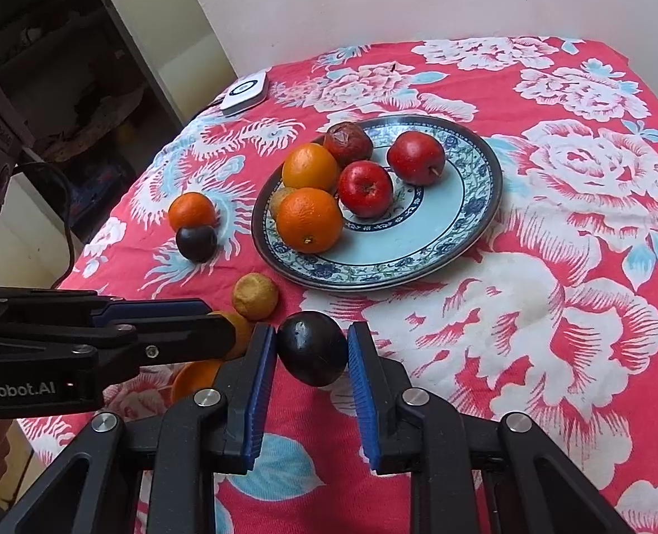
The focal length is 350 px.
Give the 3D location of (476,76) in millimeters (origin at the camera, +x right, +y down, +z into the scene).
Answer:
(144, -179, 272)

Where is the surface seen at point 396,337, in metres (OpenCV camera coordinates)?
(0.030, 0.031, 0.146)

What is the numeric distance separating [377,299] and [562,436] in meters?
0.104

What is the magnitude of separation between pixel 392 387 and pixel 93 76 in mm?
3641

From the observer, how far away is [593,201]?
14.5cm

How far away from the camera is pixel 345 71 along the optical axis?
0.362 metres

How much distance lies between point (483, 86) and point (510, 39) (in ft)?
0.480

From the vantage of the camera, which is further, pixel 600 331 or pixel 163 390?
pixel 163 390

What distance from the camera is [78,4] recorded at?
5.776 feet

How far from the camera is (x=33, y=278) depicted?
0.864 metres

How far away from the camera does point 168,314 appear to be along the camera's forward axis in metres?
0.153

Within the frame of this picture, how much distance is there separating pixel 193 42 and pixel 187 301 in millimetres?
1646

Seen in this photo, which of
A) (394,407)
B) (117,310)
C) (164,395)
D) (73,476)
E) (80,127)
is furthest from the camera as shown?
(80,127)

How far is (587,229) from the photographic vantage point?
140mm

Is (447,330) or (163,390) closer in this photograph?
(447,330)

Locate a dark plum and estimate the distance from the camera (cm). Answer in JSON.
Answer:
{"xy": [313, 355], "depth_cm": 11.5}

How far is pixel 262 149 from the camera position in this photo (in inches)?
11.60

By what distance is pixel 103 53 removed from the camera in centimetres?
229.4
